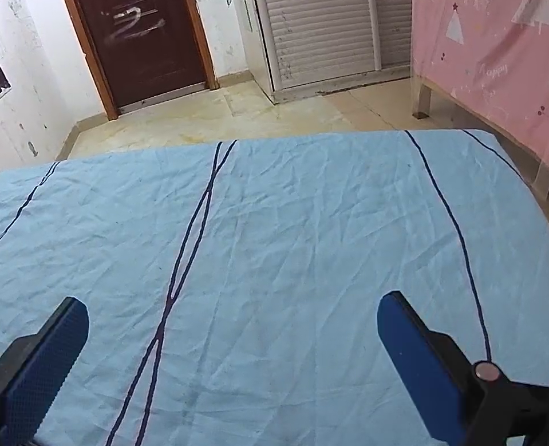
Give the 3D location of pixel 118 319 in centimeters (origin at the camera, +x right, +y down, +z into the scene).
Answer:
(-8.7, 5.7, 18.2)

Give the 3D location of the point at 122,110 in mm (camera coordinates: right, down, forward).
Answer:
(-1190, -890, 2488)

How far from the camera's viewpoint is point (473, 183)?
0.224 m

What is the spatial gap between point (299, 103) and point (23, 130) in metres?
1.696

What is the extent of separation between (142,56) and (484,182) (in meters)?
2.636

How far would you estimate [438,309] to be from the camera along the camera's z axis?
6.39 inches

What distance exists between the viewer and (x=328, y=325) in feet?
0.547

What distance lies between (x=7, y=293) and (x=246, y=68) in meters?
2.657

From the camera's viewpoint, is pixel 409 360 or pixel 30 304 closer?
pixel 409 360

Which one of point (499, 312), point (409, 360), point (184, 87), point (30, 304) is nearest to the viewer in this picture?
point (409, 360)

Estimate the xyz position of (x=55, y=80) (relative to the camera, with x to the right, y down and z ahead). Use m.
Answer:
(-1.629, -1.072, 2.118)

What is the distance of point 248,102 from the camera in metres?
2.248

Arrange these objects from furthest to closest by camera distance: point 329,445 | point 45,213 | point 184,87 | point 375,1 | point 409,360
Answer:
point 184,87, point 375,1, point 45,213, point 329,445, point 409,360

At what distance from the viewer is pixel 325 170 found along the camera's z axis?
0.260 metres

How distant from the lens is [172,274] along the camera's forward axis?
20.5 cm

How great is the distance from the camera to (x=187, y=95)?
2546mm

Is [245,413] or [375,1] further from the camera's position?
[375,1]

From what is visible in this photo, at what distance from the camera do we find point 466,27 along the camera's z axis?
1.177 m

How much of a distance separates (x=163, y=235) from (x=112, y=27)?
2.559 m

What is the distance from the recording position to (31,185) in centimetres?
31.8

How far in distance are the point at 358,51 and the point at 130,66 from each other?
5.458 feet

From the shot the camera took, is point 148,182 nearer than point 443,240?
No

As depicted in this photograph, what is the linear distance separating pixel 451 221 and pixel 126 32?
8.671 feet
